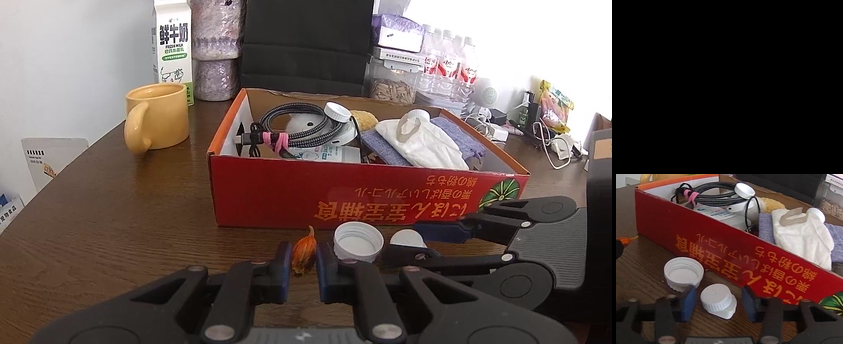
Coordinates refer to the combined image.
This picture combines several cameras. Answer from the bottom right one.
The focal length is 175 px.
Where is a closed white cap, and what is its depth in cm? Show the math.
Pixel: (718, 300)
Opposite edges: (701, 292), (736, 307)
Span in the image = sqrt((736 - 701)**2 + (307 - 292)**2) = 38 px
Physical span ~ 3.6 cm
Depth = focal length * physical span / span in the image = 175 * 3.6 / 38 = 16.6 cm
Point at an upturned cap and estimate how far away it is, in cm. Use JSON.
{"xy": [683, 272], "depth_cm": 17.9}
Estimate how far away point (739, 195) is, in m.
0.241
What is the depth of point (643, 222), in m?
0.229
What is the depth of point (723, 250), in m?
0.172
